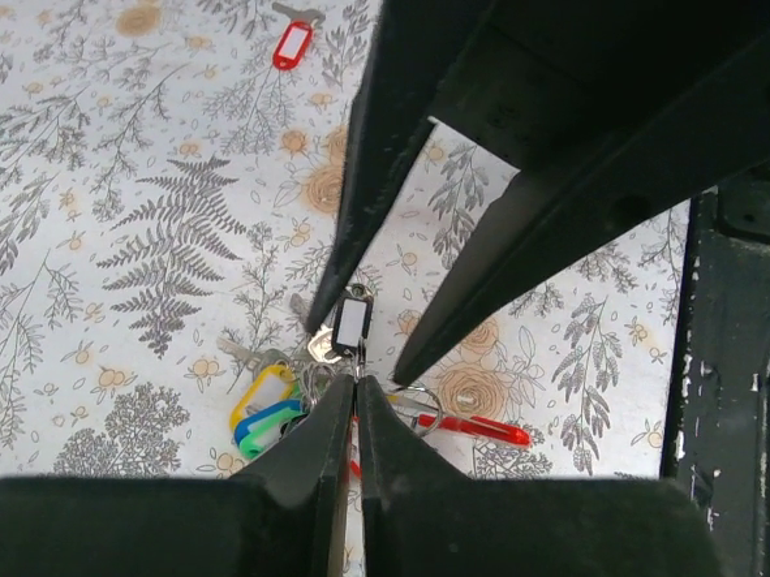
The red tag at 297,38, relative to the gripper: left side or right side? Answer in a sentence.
With the gripper as reference, the red tag at 297,38 sits to the left.
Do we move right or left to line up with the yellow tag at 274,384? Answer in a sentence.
To reach the yellow tag at 274,384, the hand has to go left.
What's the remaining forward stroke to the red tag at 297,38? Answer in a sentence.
In the pointing direction, the distance still to close between the jaws and the red tag at 297,38 is 14.3 inches.
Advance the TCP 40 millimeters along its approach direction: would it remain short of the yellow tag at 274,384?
Yes.
